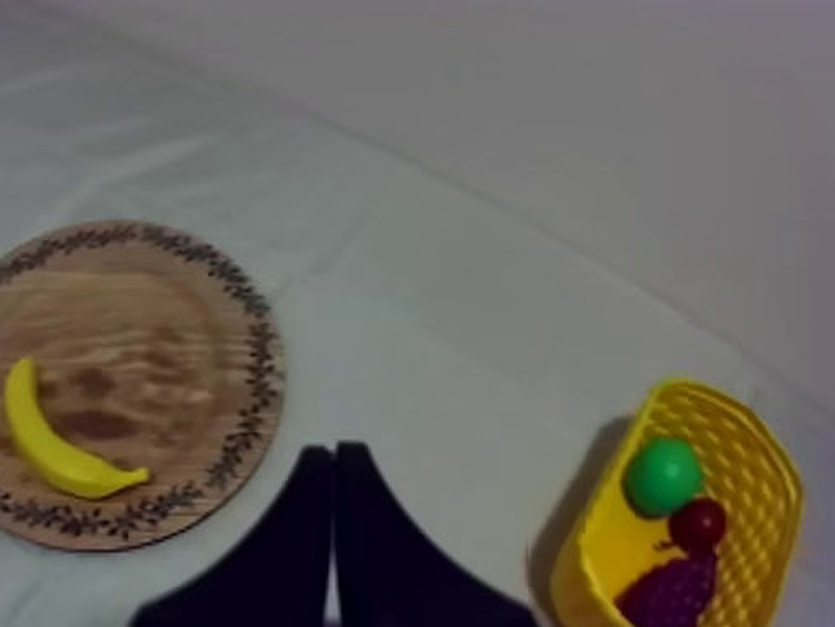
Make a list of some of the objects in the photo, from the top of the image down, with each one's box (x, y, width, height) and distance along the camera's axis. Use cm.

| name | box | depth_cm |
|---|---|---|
| yellow banana | [5, 357, 143, 143] | 41.0 |
| yellow basket | [550, 380, 252, 247] | 46.1 |
| green ball | [623, 437, 80, 82] | 46.6 |
| dark red round fruit | [668, 499, 59, 55] | 45.8 |

